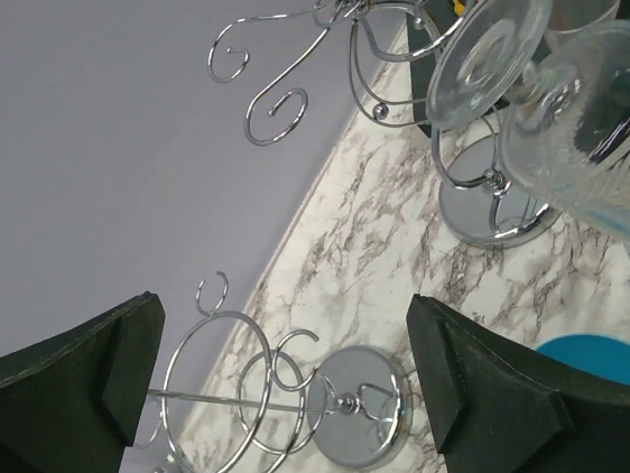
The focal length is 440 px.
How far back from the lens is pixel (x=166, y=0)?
53.7 cm.
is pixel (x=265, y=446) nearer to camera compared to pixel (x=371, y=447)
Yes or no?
No.
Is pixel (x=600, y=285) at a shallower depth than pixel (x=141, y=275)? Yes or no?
Yes.
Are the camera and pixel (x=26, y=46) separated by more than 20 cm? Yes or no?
Yes.
